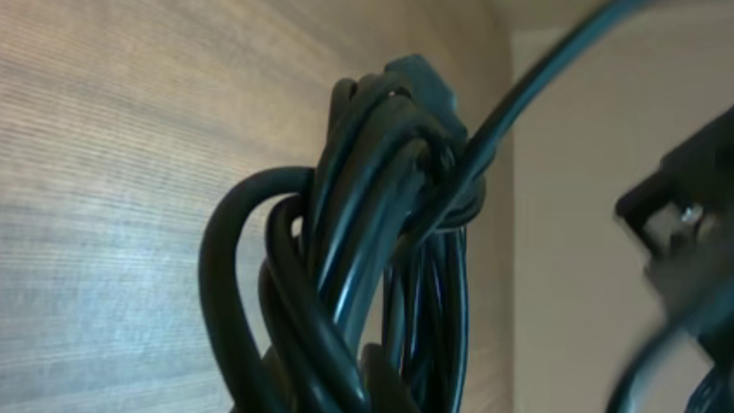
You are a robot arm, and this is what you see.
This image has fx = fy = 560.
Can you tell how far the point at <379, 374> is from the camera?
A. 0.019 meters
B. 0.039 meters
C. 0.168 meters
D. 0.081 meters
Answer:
D.
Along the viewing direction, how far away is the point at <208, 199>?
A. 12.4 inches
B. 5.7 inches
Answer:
A.
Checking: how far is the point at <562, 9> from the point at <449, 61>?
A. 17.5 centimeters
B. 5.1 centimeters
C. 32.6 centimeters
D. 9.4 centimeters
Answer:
C.
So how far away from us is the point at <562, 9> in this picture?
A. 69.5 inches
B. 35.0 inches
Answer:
B.
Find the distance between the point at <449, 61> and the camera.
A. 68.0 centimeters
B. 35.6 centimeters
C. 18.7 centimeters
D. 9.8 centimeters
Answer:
A.
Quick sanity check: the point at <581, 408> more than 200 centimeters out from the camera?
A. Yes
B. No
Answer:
B.
